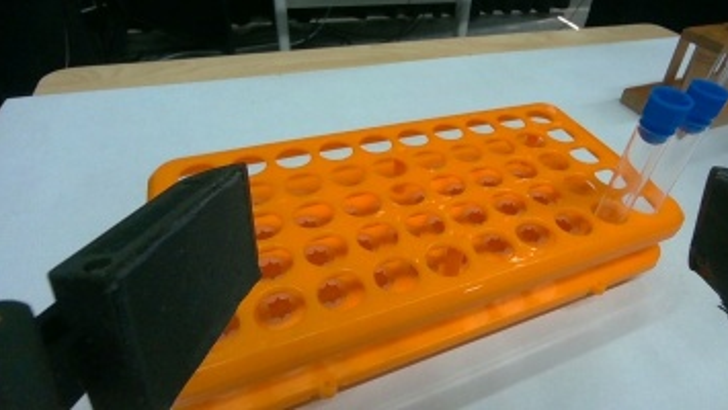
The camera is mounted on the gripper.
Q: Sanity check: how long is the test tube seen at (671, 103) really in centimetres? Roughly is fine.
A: 7cm
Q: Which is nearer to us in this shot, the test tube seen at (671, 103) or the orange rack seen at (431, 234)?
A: The test tube
